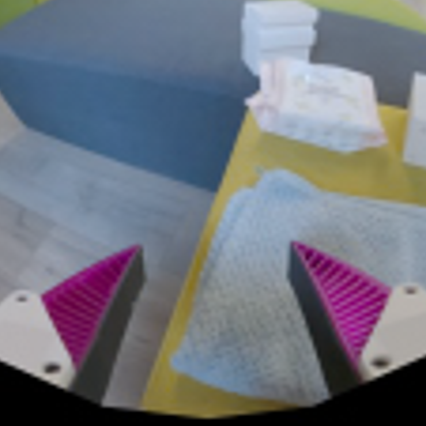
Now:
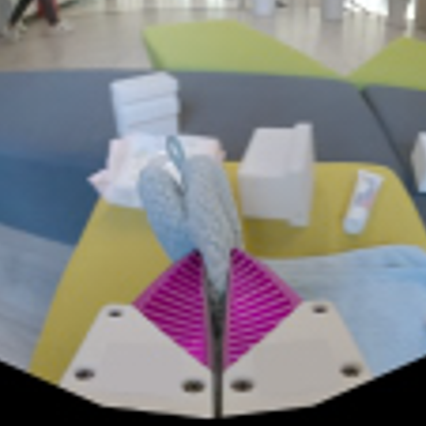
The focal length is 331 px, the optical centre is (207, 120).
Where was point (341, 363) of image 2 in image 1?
on the gripper
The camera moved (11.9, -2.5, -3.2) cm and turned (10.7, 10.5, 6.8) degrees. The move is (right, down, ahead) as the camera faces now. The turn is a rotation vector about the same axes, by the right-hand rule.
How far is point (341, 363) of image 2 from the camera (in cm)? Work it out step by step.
Same point in image 1: it moves with the camera, so can't triangulate
Estimated depth ≈ 6.2 cm
